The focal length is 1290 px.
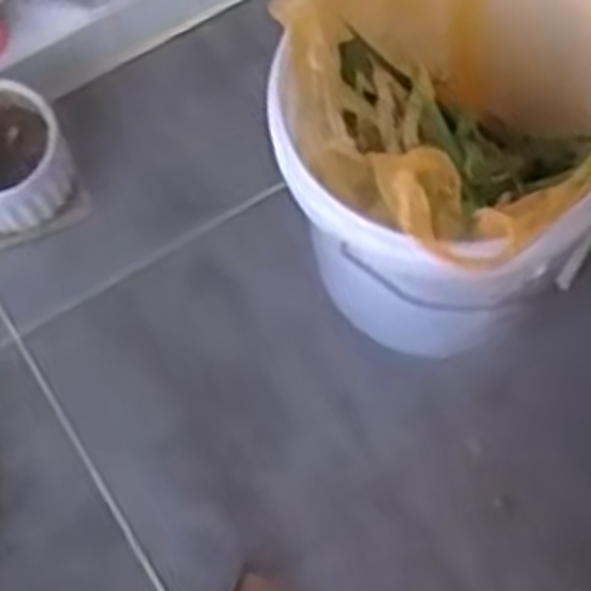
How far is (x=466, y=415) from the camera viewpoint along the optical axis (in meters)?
1.23

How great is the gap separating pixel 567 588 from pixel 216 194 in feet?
1.64

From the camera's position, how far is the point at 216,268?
1.25 metres

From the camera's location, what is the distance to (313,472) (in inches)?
46.99

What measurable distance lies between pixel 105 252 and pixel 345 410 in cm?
27.8

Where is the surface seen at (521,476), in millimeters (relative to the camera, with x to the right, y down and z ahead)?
(213, 170, 1210)

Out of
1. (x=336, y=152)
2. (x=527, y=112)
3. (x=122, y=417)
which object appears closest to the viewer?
(x=336, y=152)

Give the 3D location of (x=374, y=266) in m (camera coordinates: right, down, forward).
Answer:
(0.061, -0.023, 1.009)

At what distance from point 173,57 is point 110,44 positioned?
0.10 meters

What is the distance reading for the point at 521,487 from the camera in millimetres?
1207

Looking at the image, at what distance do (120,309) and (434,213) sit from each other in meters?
0.39

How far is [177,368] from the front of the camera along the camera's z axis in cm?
123.2

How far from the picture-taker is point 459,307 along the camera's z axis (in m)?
1.05

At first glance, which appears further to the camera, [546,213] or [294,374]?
[294,374]

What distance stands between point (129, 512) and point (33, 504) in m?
0.09

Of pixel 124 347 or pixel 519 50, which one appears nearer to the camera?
pixel 519 50

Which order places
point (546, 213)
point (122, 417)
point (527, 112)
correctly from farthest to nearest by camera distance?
point (122, 417)
point (527, 112)
point (546, 213)

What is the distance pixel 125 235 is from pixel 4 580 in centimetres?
33.5

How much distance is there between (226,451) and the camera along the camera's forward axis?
1.21 m

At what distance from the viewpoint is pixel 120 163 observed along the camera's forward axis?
1282 millimetres

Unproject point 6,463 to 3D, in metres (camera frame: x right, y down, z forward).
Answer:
(-0.263, 0.153, 1.221)

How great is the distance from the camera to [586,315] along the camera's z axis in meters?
1.22

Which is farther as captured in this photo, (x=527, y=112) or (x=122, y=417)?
(x=122, y=417)
